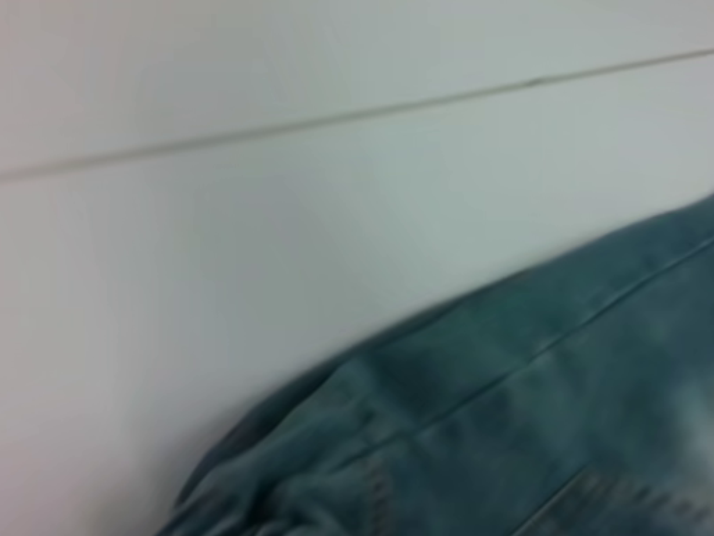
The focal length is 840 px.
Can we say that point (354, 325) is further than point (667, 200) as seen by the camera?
No

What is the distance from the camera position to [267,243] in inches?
15.20

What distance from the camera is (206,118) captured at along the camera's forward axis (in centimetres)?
41.7

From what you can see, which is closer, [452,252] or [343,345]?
[343,345]

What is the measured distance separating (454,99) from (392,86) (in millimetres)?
39

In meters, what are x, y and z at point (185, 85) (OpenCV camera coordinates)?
(-0.086, -0.092, 0.425)

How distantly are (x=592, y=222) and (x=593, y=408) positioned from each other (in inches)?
4.83

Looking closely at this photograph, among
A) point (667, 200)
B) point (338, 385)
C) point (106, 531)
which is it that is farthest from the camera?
point (667, 200)

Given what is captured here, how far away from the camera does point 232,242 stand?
38.0 centimetres

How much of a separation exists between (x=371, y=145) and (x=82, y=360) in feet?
0.64

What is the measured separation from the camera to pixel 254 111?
431 mm

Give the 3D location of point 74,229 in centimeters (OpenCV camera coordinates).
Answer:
(-11.9, -1.6, 35.6)

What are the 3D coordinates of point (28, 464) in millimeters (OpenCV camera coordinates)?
(-114, 69, 296)

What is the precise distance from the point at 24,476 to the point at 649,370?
0.936 feet

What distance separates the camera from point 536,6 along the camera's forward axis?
1.900ft

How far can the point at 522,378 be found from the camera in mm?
385

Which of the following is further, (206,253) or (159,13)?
(159,13)

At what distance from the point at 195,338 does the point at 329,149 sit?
0.14m

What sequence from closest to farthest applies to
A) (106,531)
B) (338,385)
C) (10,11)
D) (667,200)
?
(106,531) → (338,385) → (10,11) → (667,200)

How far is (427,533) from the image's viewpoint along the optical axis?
0.33 meters

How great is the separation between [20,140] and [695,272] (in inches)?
13.89

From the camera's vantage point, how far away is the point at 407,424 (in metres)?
0.35

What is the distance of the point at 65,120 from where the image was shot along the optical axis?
0.39 metres
